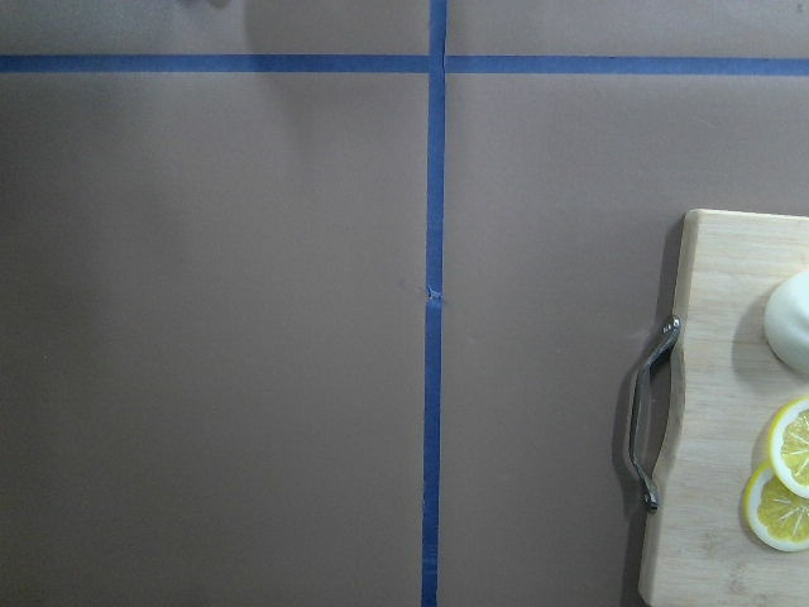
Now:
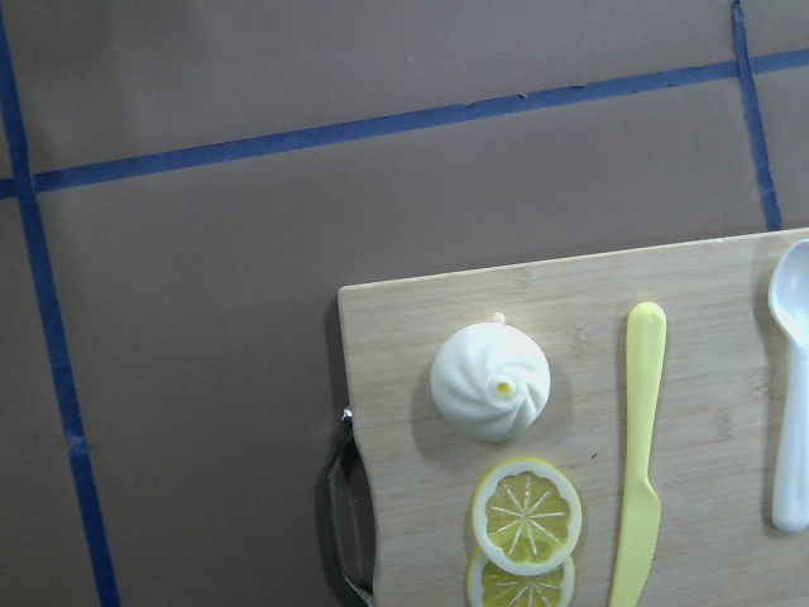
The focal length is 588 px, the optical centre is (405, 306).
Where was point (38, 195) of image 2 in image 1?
[447, 75]
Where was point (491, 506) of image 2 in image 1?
[788, 431]
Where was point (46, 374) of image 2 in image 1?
[421, 234]
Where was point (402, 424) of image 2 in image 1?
[725, 342]
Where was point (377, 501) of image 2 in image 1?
[685, 404]
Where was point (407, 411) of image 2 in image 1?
[732, 332]
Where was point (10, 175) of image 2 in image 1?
[427, 52]
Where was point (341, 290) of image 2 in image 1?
[698, 211]
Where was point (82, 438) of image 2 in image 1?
[439, 293]
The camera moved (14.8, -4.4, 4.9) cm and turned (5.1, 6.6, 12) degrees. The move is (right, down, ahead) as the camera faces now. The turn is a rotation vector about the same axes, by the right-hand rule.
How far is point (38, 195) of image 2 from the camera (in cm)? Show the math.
Match in image 1: (447, 75)
Lens distortion: small
Corrected for the turn = (447, 75) rotated by (-5.1, -6.6, -12) degrees = (337, 136)
Parallax in x = 337 - 38 = 299 px
Pixels from centre = 337 - 405 = -68 px
Depth = (focal length × move right - pixels from centre × move ahead) / parallax = (588 × 14.8 - (-68) × 4.9) / 299 = (8702.4 - (-333.2)) / 299 = 9035.6 / 299 = 30.2 cm
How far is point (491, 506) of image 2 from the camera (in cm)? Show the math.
Match in image 1: (788, 431)
Lens distortion: small
Corrected for the turn = (788, 431) rotated by (-5.1, -6.6, -12) degrees = (725, 404)
Parallax in x = 725 - 491 = 234 px
Pixels from centre = 725 - 405 = 320 px
Depth = (focal length × move right - pixels from centre × move ahead) / parallax = (588 × 14.8 - 320 × 4.9) / 234 = (8702.4 - 1568) / 234 = 7134.4 / 234 = 30.5 cm
